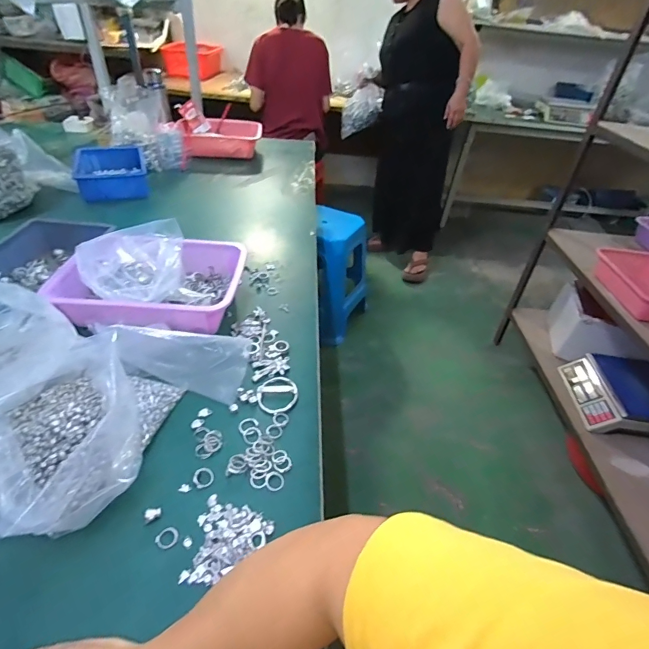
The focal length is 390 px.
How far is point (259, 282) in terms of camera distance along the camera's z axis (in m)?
0.806

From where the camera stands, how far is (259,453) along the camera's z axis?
50.3 centimetres

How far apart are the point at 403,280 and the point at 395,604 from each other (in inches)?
78.44

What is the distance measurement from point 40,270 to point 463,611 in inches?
33.73

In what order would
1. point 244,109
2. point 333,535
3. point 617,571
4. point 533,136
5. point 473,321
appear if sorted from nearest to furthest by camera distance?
point 333,535, point 617,571, point 473,321, point 533,136, point 244,109

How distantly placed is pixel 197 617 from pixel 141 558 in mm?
140

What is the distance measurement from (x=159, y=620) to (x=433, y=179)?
2110mm

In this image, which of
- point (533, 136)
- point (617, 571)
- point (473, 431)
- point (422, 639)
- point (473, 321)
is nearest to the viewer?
point (422, 639)

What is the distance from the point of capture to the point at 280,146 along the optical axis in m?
1.510

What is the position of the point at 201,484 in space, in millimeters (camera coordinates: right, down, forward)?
(-149, 193, 473)

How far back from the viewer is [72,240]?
83.9cm

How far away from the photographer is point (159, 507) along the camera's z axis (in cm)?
44.5

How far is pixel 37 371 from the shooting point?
46.3cm

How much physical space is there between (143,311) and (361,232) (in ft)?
3.955

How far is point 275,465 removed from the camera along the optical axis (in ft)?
1.621

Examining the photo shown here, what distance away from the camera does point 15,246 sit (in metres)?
0.791

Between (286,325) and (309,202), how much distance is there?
1.952ft

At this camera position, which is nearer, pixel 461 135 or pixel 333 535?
pixel 333 535

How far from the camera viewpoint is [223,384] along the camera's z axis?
58.6cm

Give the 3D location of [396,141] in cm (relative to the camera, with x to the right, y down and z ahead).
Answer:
(37.3, -95.3, 203.2)

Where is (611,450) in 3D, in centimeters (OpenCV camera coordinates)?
(80.2, 35.3, 109.3)

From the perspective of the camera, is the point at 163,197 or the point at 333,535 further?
the point at 163,197

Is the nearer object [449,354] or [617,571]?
[617,571]
